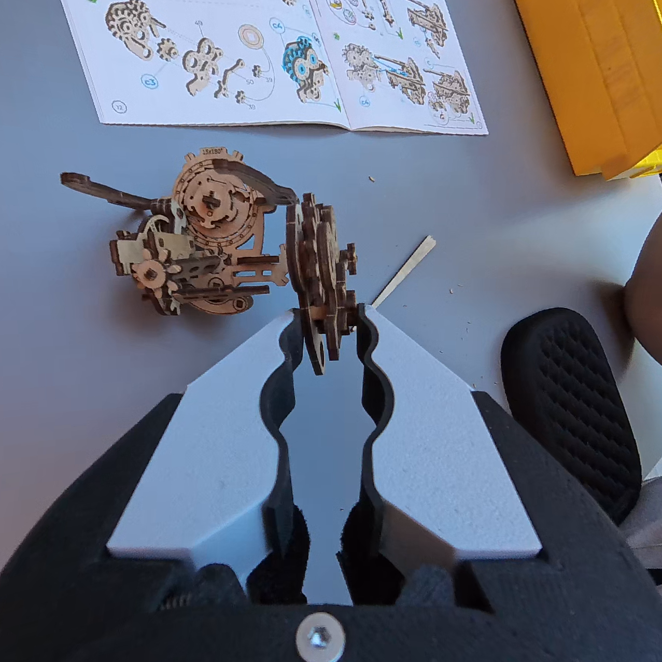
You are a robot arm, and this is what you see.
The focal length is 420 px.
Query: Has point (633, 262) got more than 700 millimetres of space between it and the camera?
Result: No.
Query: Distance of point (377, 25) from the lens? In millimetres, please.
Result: Maybe 323 millimetres.
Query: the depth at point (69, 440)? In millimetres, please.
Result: The depth is 170 millimetres.
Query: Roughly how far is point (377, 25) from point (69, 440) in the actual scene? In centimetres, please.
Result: That's roughly 34.3 centimetres.
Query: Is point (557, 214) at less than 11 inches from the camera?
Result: No.
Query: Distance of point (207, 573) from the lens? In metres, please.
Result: Approximately 0.059 metres.
